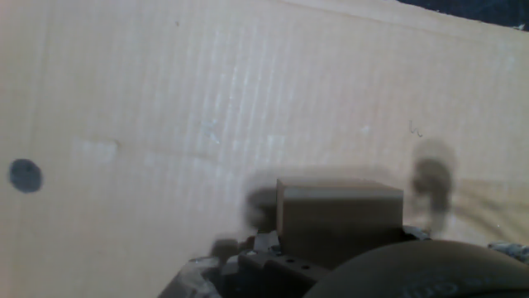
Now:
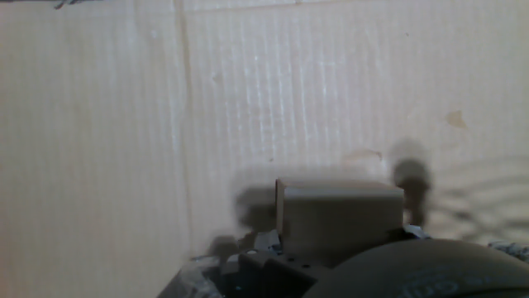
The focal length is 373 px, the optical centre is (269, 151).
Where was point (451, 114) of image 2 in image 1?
[208, 122]
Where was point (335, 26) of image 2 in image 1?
out of view
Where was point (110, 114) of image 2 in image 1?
out of view
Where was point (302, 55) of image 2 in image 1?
[61, 14]
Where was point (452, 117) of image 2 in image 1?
[208, 125]
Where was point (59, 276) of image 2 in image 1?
out of view
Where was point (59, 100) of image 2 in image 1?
out of view
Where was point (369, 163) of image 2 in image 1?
[106, 150]
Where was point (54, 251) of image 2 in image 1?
out of view
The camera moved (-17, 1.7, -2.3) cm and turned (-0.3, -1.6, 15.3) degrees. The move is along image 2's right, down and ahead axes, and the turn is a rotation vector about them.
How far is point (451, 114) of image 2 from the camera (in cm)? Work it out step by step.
Match in image 1: (208, 122)
Lens distortion: small
With the camera's turn undone = (208, 122) rotated by (0.3, 1.6, -15.3) degrees = (213, 136)
Parallax in x = 213 - 451 = -238 px
Pixels from centre = 213 - 269 = -56 px
Depth = (focal length · move right - pixels from centre · move ahead) / parallax = (373 · (-17) - (-56) · (-2.3)) / (-238) = (-6341 - 128.8) / (-238) = -6469.8 / (-238) = 27.2 cm
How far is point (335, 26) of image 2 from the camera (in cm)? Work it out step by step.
Match in image 1: out of view, so can't triangulate
Estimated depth ≈ 26.9 cm
